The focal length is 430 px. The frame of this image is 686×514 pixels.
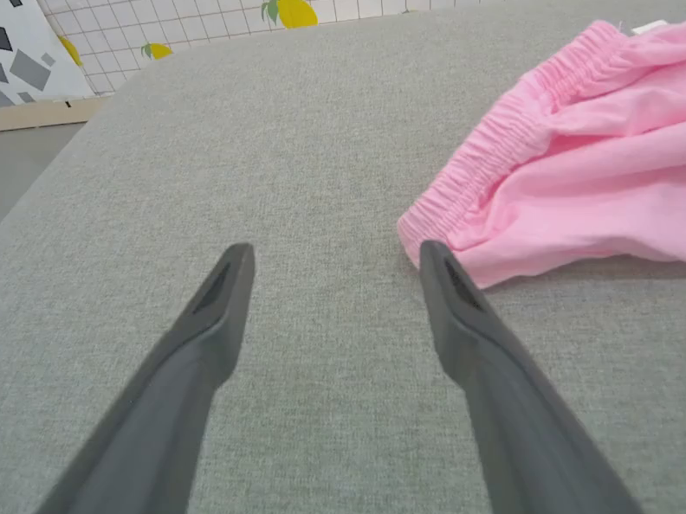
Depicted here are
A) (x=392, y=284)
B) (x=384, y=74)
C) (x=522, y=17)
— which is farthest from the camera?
(x=522, y=17)

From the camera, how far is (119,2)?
836mm

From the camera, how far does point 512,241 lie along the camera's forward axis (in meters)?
0.161

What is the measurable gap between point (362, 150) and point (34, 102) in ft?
3.946

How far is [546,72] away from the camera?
18.8 centimetres

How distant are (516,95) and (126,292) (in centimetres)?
20.7

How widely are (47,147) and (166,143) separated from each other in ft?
3.279

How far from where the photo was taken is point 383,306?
184 millimetres

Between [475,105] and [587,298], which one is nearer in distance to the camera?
[587,298]

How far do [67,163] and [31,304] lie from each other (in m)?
0.150

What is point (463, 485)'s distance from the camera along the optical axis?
0.147 metres

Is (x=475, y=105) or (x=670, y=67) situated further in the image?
(x=475, y=105)

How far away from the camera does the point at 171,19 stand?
2.839 ft

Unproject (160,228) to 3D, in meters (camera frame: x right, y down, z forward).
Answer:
(-0.104, -0.016, 0.234)

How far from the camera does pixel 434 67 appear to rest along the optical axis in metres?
0.296

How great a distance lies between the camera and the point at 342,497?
0.149 meters

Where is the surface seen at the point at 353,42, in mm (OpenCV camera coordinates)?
(9, -186, 351)

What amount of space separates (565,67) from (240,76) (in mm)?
253

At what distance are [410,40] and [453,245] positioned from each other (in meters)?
0.246

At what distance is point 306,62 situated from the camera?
0.336 m

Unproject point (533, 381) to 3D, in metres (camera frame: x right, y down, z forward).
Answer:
(0.031, 0.020, 0.071)

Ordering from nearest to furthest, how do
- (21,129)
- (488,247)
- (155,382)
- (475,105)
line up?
(155,382) → (488,247) → (475,105) → (21,129)

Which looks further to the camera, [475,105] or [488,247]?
[475,105]
